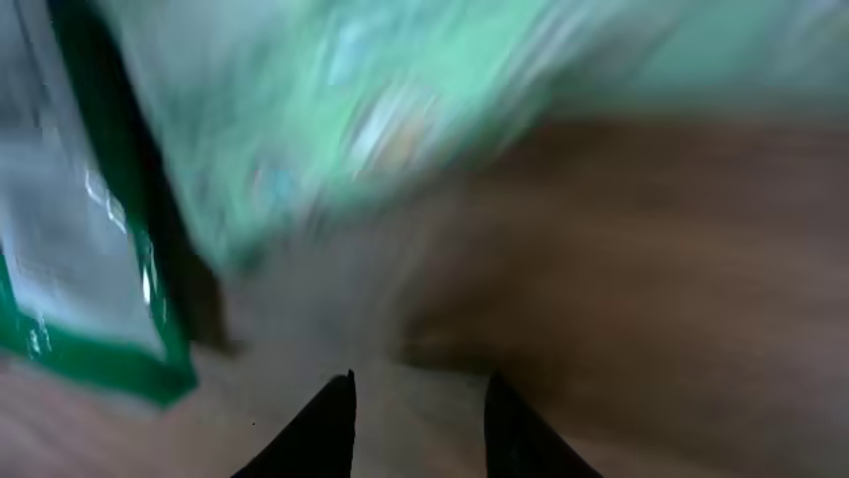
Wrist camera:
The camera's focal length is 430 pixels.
Input: To increase the gap between the packet @ (397, 108) and the glove package @ (80, 239) by moving only the packet @ (397, 108), do I sweep it right or left in the image?
Output: right
Input: Suppose the glove package @ (80, 239) and the packet @ (397, 108) switched positions. On which side of the glove package @ (80, 239) would the packet @ (397, 108) then be, right or left?
Output: left
Input: Using the usual image convention with the origin at the top-left corner, which has a greater row index: the glove package @ (80, 239) or the packet @ (397, 108)?
Output: the glove package
Input: If you rotated this photo by 180 degrees, would the glove package @ (80, 239) be the lower of the two, compared with the packet @ (397, 108)?
Output: no
